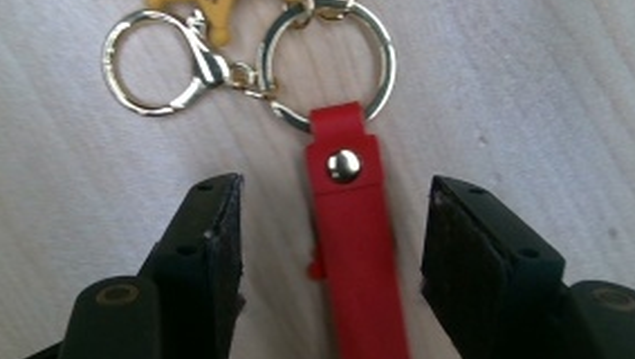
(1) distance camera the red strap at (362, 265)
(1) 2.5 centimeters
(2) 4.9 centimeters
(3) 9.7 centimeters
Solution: (3) 9.7 centimeters
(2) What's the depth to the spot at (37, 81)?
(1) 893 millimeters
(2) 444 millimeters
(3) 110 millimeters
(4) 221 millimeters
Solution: (3) 110 millimeters
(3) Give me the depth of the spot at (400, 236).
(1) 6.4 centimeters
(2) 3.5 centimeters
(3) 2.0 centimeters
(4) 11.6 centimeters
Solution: (4) 11.6 centimeters
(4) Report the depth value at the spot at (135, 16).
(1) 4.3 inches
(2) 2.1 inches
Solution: (1) 4.3 inches
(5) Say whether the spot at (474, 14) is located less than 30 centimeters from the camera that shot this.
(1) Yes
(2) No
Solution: (1) Yes
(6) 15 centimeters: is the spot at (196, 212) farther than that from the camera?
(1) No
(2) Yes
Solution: (1) No
